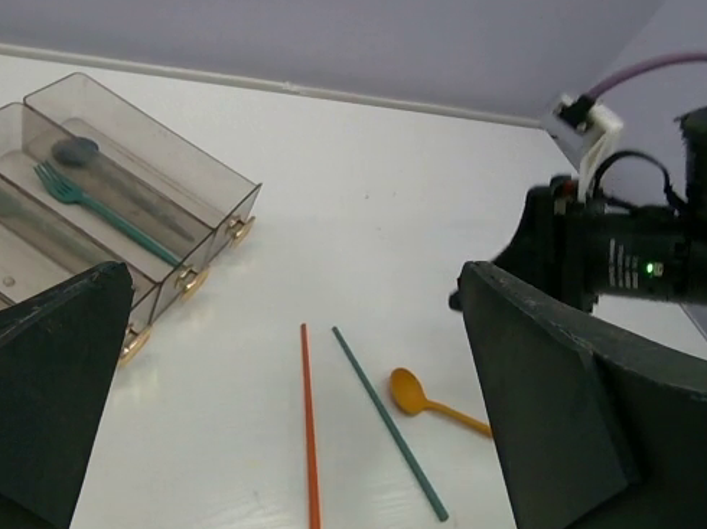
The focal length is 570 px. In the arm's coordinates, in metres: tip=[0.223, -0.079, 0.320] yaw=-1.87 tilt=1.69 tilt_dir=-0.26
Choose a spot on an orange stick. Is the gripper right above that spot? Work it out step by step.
Orange stick: pixel (306, 365)
Spot straight below the gripper: below the picture
Offset right in the picture ≈ 0.114 m
Offset up in the picture ≈ 0.172 m
Picture right, in the arm's axes = (cos(yaw), sin(yaw)) = (cos(-1.87), sin(-1.87)) = (-0.295, -0.956)
Picture up, in the arm's axes = (-sin(yaw), cos(yaw)) = (0.956, -0.295)
Move = offset right * picture right + offset up * picture up = 0.114 * (-0.295, -0.956) + 0.172 * (0.956, -0.295) = (0.131, -0.160) m
New position = tip + move = (0.223, -0.079) + (0.131, -0.160) = (0.354, -0.239) m
Distance to move = sqrt(0.131^2 + (-0.160)^2) = 0.207 m
Lined up (within 0.02 m)? 0.207 >= 0.02, so no
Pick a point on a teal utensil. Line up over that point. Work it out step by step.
Teal utensil: pixel (432, 495)
Spot straight below the gripper: below the picture
Offset right in the picture ≈ 0.224 m
Offset up in the picture ≈ 0.073 m
Picture right, in the arm's axes = (cos(yaw), sin(yaw)) = (cos(-1.87), sin(-1.87)) = (-0.295, -0.956)
Picture up, in the arm's axes = (-sin(yaw), cos(yaw)) = (0.956, -0.295)
Move = offset right * picture right + offset up * picture up = 0.224 * (-0.295, -0.956) + 0.073 * (0.956, -0.295) = (0.004, -0.236) m
New position = tip + move = (0.223, -0.079) + (0.004, -0.236) = (0.227, -0.315) m
Distance to move = sqrt(0.004^2 + (-0.236)^2) = 0.236 m
Lined up before moving (within 0.02 m)? 0.236 >= 0.02, so no
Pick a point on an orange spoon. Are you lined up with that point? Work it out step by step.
Orange spoon: pixel (406, 389)
Spot straight below the gripper: below the picture
Offset right in the picture ≈ 0.209 m
Offset up in the picture ≈ 0.162 m
Picture right, in the arm's axes = (cos(yaw), sin(yaw)) = (cos(-1.87), sin(-1.87)) = (-0.295, -0.956)
Picture up, in the arm's axes = (-sin(yaw), cos(yaw)) = (0.956, -0.295)
Move = offset right * picture right + offset up * picture up = 0.209 * (-0.295, -0.956) + 0.162 * (0.956, -0.295) = (0.093, -0.248) m
New position = tip + move = (0.223, -0.079) + (0.093, -0.248) = (0.316, -0.327) m
Distance to move = sqrt(0.093^2 + (-0.248)^2) = 0.265 m
Lined up (within 0.02 m)? 0.265 >= 0.02, so no
